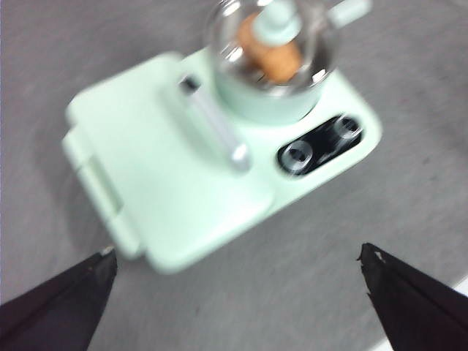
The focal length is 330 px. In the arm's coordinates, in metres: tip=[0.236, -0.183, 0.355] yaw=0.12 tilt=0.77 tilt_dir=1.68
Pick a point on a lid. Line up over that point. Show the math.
Lid: pixel (283, 21)
Where the gripper would land: (239, 302)
Offset right in the picture ≈ 0.047 m
Offset up in the picture ≈ 0.267 m
Picture right, in the arm's axes = (cos(yaw), sin(yaw)) = (cos(0.12), sin(0.12)) = (0.993, 0.120)
Picture up, in the arm's axes = (-sin(yaw), cos(yaw)) = (-0.120, 0.993)
Move = offset right × picture right + offset up × picture up = 0.047 × (0.993, 0.120) + 0.267 × (-0.120, 0.993) = (0.015, 0.271) m
Goal = tip + move = (0.236, -0.183) + (0.015, 0.271) = (0.251, 0.088) m
Distance to move = √(0.015² + 0.271²) = 0.271 m
Lined up to begin with (within 0.02 m)? 0.271 ≥ 0.02, so no
